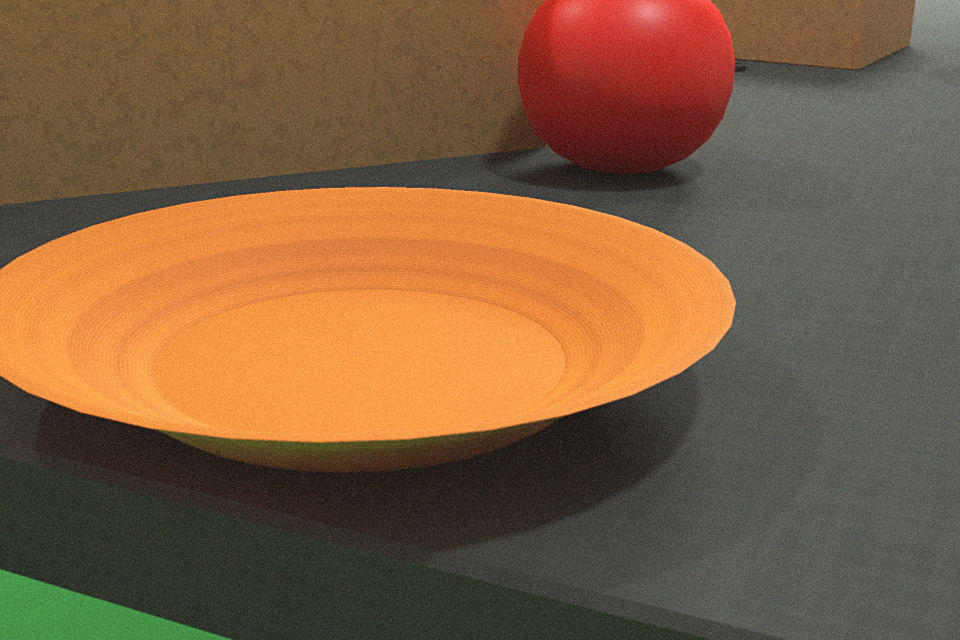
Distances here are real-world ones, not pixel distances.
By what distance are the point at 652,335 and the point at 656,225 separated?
134 millimetres

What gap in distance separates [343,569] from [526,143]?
30.2cm

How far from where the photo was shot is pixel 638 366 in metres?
0.242

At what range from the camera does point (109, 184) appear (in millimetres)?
420

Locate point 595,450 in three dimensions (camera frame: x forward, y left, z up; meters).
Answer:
(0.240, -0.022, -0.025)

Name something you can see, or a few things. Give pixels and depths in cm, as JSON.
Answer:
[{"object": "plate", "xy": [356, 322], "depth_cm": 29.4}]

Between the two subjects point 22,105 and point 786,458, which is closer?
point 786,458

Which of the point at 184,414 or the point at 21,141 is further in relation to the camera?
the point at 21,141

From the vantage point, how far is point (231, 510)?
0.721ft

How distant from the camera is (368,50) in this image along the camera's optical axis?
0.447m

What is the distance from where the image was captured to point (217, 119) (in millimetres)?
429

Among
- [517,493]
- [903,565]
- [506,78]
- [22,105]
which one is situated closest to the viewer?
[903,565]

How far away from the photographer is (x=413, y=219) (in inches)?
13.11

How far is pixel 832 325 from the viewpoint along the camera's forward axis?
0.306m

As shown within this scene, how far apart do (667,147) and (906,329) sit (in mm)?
143

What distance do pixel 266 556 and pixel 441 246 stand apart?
0.126 metres

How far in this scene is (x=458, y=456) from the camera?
23.3 cm

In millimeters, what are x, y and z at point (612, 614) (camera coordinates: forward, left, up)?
(192, -21, -46)
